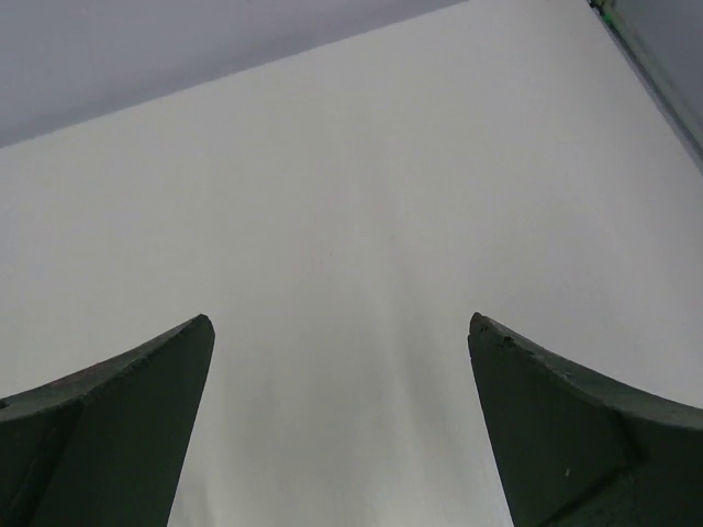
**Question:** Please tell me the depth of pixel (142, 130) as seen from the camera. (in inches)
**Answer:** Around 18.0 in.

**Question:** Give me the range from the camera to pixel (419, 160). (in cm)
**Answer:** Around 36.9 cm.

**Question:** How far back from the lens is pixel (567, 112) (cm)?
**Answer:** Around 36.0 cm.

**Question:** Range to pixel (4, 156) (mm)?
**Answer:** Around 488 mm.

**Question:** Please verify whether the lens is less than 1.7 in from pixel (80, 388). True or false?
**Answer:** False.

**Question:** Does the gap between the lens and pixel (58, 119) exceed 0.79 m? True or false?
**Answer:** False.

